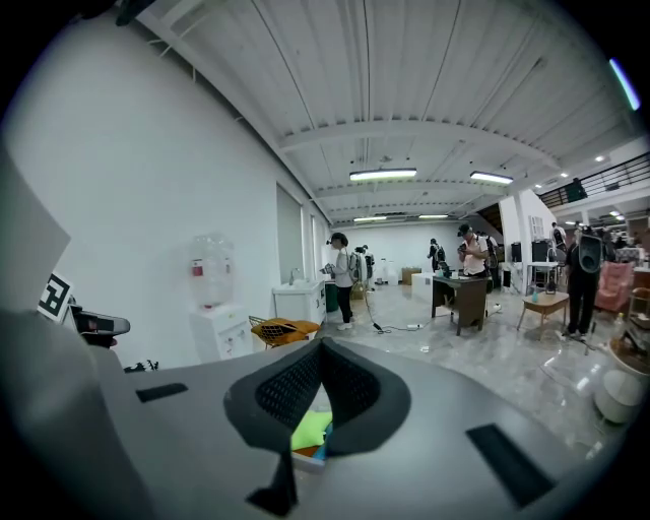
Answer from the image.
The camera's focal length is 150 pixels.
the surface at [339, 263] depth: 7 feet
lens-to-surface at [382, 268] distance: 15 feet
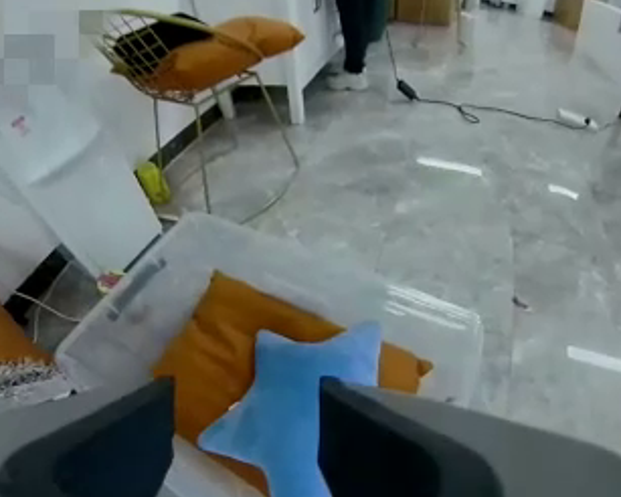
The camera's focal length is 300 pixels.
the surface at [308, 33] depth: 4 feet
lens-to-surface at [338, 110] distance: 5 feet
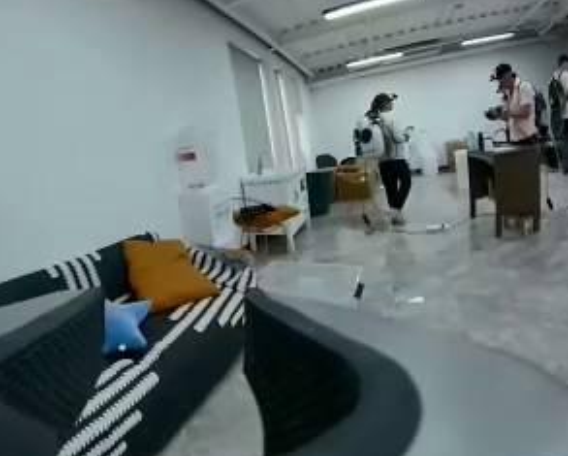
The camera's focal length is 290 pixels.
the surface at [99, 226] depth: 4 feet
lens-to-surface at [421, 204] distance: 14 feet
